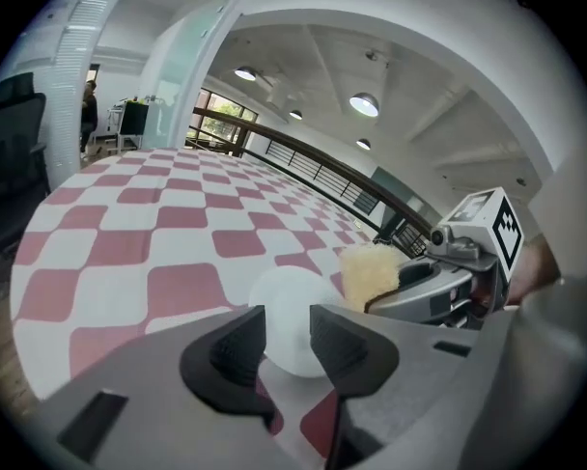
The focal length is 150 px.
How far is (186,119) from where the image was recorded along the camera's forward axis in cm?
95.6

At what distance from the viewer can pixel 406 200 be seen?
14.239 ft

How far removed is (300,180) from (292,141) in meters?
0.276

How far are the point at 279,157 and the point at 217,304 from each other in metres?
6.946

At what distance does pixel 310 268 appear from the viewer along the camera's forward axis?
0.861 feet

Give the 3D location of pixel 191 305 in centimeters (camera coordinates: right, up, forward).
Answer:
(-10.5, -7.3, 12.2)

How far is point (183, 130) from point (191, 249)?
5.351 ft

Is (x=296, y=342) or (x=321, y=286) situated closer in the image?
(x=296, y=342)

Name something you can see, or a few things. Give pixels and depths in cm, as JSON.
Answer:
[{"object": "plate", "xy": [291, 306], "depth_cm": 17.5}]

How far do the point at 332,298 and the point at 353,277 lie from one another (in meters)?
0.114

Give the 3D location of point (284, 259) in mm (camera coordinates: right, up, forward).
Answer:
(-16, -42, 250)

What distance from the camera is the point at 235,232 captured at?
24.5 centimetres

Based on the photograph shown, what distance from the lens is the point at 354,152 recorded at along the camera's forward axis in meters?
4.705

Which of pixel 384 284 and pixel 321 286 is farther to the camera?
pixel 321 286

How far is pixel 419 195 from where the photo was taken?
4.011 meters

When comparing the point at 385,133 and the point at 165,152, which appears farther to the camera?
the point at 385,133

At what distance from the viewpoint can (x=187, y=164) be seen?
0.376 metres

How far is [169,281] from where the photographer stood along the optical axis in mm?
126
